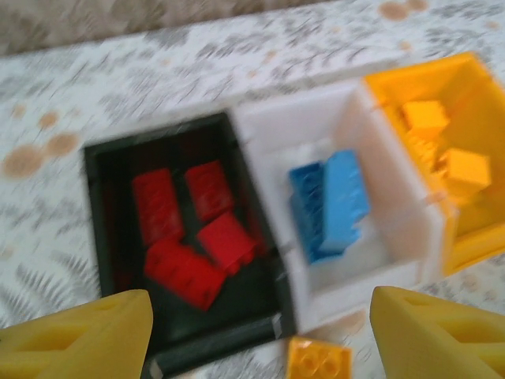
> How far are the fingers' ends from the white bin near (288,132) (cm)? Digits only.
22.4
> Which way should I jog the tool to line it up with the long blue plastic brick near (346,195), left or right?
right
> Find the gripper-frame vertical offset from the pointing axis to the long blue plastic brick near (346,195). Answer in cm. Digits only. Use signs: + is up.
-2.8
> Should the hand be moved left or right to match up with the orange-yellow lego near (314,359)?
right
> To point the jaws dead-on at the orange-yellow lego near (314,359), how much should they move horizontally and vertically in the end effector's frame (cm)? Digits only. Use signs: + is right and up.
[4.3, -14.5]
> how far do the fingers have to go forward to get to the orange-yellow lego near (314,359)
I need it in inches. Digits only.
3.3
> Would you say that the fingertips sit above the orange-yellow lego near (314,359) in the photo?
yes
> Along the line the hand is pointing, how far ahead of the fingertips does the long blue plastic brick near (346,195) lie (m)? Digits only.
0.127
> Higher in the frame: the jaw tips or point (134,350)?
the jaw tips
